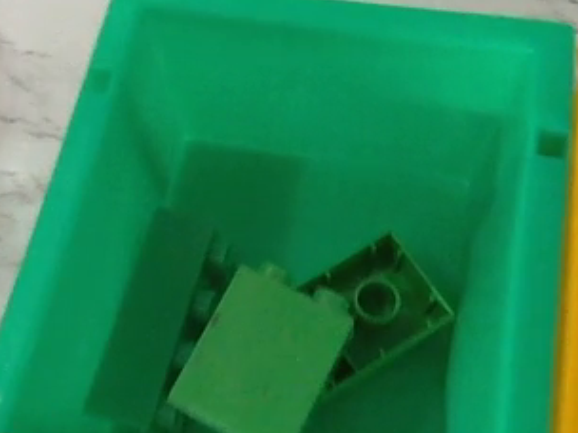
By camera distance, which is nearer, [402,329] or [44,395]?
[44,395]

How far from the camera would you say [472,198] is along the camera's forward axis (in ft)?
0.80

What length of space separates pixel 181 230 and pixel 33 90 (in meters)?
0.10

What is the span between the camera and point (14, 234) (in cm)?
25.7

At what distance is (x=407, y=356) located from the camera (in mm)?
234

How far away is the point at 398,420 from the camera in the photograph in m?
0.23

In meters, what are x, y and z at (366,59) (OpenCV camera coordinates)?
(0.020, -0.042, 0.203)

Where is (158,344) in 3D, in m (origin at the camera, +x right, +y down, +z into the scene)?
(-0.037, 0.036, 0.209)

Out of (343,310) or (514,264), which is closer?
(514,264)

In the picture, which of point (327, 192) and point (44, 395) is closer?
point (44, 395)

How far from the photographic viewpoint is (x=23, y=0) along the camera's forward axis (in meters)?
0.29

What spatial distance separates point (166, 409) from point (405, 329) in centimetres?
7.3

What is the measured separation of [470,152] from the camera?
232 mm

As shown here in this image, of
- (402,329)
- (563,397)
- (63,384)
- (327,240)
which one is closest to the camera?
(563,397)

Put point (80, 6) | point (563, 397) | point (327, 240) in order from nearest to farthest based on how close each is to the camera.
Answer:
point (563, 397) → point (327, 240) → point (80, 6)

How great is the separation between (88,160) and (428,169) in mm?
113

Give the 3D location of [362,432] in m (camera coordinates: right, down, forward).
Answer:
(0.021, 0.064, 0.228)

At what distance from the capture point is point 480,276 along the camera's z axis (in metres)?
0.20

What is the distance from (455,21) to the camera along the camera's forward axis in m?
0.19

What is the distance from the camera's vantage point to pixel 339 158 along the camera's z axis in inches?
9.73

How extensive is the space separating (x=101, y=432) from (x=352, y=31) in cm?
13.8

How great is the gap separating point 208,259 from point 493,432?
0.10 metres
